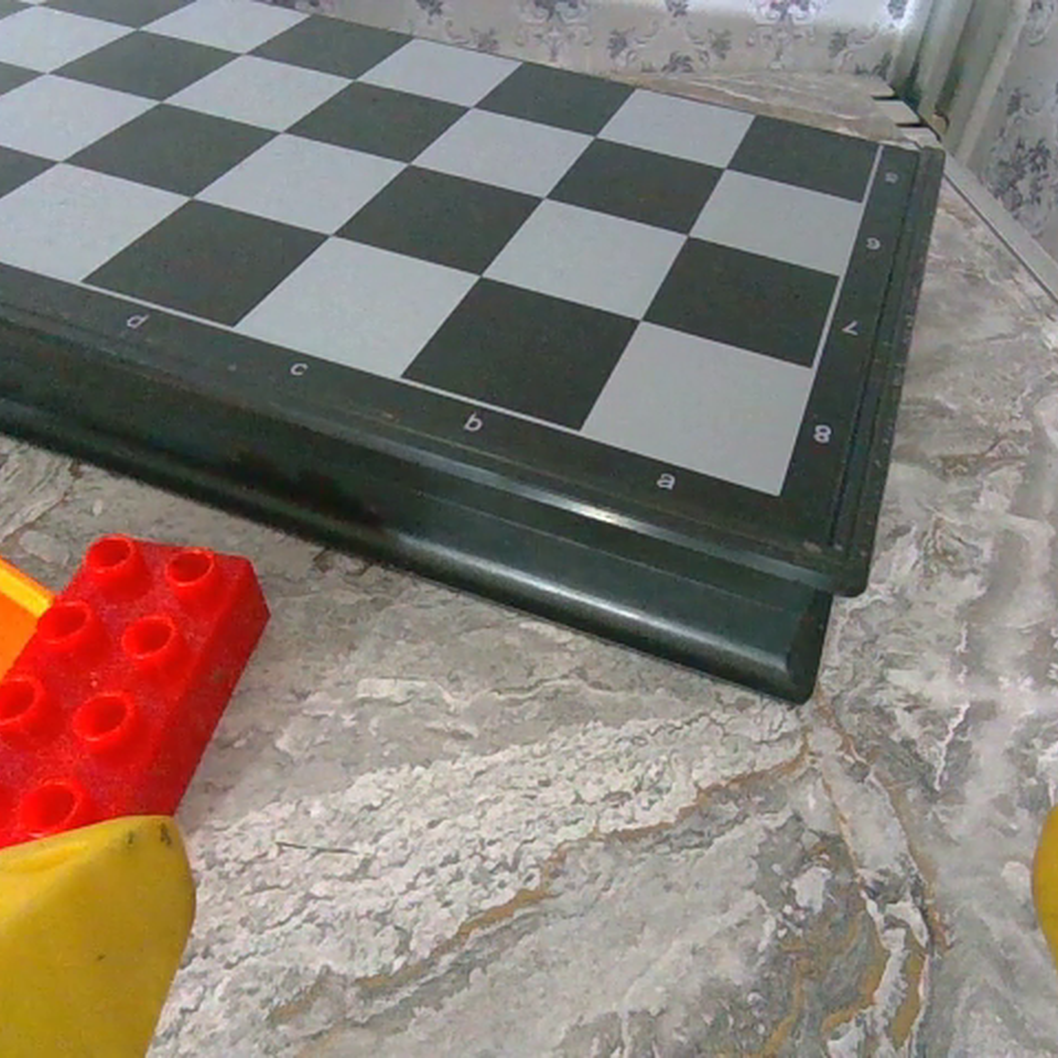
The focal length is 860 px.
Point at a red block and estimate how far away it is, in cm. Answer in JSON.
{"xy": [100, 721], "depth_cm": 14.4}
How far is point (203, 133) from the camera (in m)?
0.235
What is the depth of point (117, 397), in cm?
18.6
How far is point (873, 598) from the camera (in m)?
0.200
